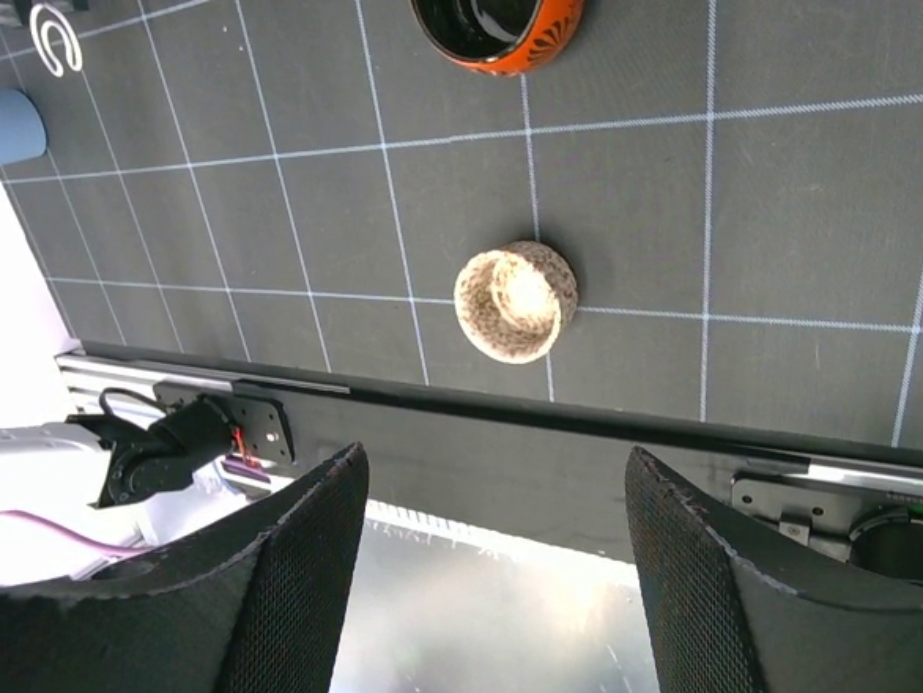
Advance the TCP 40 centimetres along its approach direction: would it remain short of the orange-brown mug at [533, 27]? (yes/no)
no
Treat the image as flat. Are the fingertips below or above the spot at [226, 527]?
above
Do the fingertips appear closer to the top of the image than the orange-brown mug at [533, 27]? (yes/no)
no
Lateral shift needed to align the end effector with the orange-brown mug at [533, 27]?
right: 1.4 centimetres
